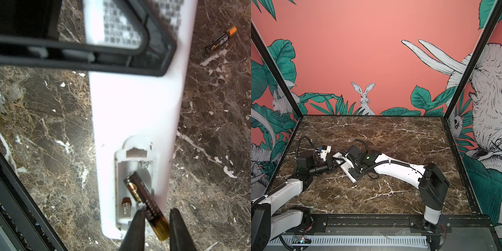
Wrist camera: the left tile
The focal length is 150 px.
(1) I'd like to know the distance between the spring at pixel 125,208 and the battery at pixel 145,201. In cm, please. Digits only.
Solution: 2.9
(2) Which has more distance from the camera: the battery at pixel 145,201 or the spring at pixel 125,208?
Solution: spring
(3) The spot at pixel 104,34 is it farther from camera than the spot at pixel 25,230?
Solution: no
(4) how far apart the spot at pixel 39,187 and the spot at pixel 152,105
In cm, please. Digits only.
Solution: 23.8
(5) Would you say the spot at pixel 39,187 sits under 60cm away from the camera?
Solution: yes
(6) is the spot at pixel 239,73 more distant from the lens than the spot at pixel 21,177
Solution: no
